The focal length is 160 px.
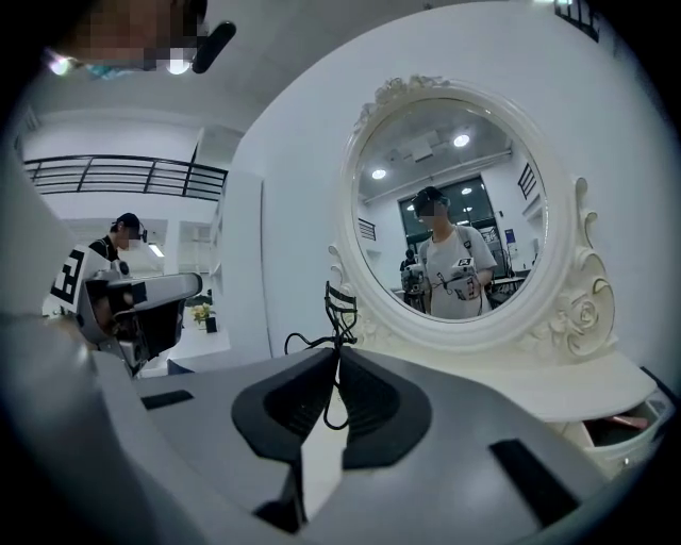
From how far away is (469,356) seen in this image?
0.24 m

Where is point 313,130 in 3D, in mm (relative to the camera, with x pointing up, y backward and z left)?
(644, -602, 131)

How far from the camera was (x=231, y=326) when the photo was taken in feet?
2.56

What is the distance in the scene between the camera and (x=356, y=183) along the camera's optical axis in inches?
18.04

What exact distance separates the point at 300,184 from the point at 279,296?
0.57 metres

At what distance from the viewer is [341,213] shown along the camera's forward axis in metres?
0.46

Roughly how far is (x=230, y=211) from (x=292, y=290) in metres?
0.68

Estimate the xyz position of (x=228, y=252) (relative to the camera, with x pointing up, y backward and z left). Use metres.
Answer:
(0.098, -0.835, 0.671)

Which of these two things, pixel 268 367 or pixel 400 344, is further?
pixel 400 344

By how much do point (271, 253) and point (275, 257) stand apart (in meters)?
0.05

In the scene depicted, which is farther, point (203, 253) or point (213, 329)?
point (203, 253)

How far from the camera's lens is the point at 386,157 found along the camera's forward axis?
16.09 inches

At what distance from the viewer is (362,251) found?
44.0 cm

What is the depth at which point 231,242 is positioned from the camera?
85.3cm

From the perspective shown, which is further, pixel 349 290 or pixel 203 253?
pixel 203 253

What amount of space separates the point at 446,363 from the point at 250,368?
364 millimetres

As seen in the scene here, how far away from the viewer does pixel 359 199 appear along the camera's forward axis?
465mm

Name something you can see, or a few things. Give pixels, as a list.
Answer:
- curler [338, 318]
